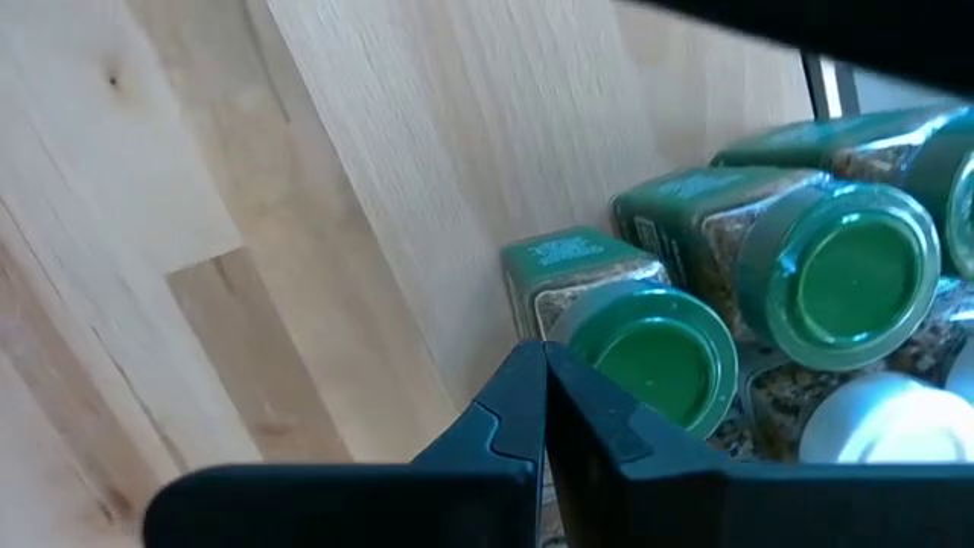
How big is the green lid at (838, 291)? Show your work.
Real span ≈ 4.4 cm
Edges: (838, 183), (838, 369)
Span in pixels = 369 - 183 = 186 px
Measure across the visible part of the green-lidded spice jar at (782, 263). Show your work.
Real span ≈ 10.2 cm
Edges: (618, 231), (933, 293)
Span in pixels = √((933 - 618)² + (293 - 231)²) = 321 px
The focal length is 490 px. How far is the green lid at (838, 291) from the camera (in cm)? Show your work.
Distance from the camera = focal length · real span / span in pixels = 490 · 4.4 / 186 = 11.6 cm
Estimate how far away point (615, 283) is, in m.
0.127
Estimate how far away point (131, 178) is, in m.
0.233
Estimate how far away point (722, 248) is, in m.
0.130
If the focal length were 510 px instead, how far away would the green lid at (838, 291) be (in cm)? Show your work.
Distance from the camera = focal length · real span / span in pixels = 510 · 4.4 / 186 = 12.1 cm
